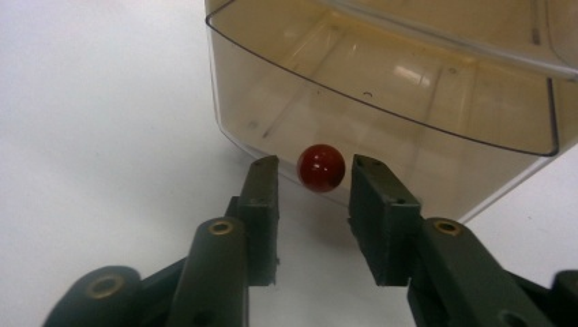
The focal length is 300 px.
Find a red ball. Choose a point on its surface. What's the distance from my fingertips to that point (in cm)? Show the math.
Where the fingertips would meet: at (311, 180), depth: about 11.2 cm
Red ball: at (322, 162), depth: about 8.4 cm
Forward = object depth - fingertip depth = 8.4 - 11.2 = -2.8 cm
Right of the fingertips: about 0.1 cm
Down from the fingertips: about -0.7 cm
Straight-line distance = sqrt(forward^2 + right^2 + down^2) = sqrt((-2.8)^2 + 0.1^2 + (-0.7)^2) = 2.9 cm
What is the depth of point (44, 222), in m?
0.138
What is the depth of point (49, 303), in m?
0.120
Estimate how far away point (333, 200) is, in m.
0.159
